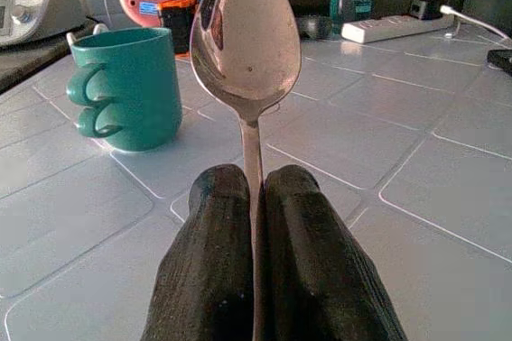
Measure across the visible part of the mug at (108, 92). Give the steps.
Real size ≈ 8.5 cm
Opposite edges: (68, 97), (178, 84)
Size in the image = √((178 − 68)² + (97 − 84)²) = 111 px
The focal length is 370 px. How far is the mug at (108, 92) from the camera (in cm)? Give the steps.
Distance = focal length × real size ÷ size in the image = 370 × 8.5 ÷ 111 = 28.3 cm
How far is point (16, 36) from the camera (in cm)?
75.4
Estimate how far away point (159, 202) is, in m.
0.24
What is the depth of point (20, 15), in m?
0.74
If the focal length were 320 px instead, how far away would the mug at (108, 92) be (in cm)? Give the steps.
Distance = focal length × real size ÷ size in the image = 320 × 8.5 ÷ 111 = 24.5 cm
